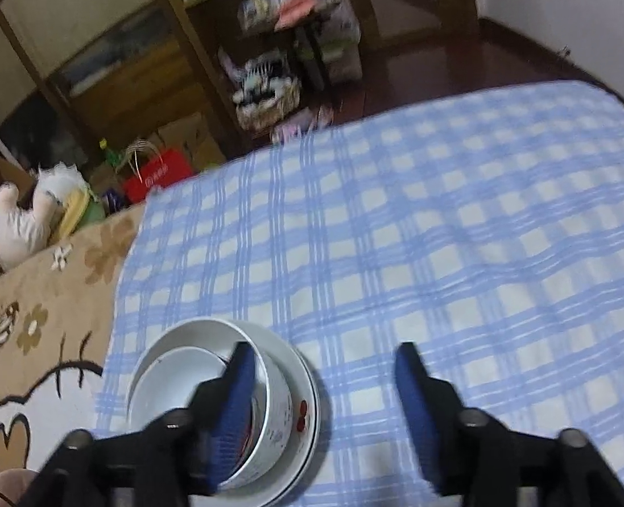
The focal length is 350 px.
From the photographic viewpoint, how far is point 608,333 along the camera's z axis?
217mm

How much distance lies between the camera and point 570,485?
1.79 inches

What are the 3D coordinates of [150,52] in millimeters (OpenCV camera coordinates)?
(-684, -842, 1184)

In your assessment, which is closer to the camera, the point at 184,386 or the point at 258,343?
the point at 184,386

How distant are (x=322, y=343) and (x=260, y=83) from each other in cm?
124.6

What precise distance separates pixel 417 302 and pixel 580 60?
1564 mm

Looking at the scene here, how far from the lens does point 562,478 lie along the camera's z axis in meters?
0.050

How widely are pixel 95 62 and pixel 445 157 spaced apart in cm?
155.6

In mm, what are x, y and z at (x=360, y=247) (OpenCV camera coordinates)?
(52, -7, 373)

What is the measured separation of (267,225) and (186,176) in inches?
31.49

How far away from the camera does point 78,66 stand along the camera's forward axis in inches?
45.51

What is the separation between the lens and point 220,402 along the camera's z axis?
0.089 metres

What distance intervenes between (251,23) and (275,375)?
135.6 cm

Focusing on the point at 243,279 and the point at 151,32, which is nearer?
the point at 243,279

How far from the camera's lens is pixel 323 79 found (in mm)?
1333

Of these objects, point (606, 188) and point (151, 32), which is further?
point (151, 32)

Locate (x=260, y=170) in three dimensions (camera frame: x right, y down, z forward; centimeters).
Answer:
(-7.9, -12.6, 52.3)

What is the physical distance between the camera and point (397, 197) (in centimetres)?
39.4

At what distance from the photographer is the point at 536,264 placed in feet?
0.934

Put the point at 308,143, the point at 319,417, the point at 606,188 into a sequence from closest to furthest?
1. the point at 319,417
2. the point at 606,188
3. the point at 308,143

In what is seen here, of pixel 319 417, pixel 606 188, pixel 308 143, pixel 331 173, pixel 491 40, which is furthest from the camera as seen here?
pixel 491 40

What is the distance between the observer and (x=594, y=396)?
19.6cm

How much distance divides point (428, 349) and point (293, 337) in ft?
0.426
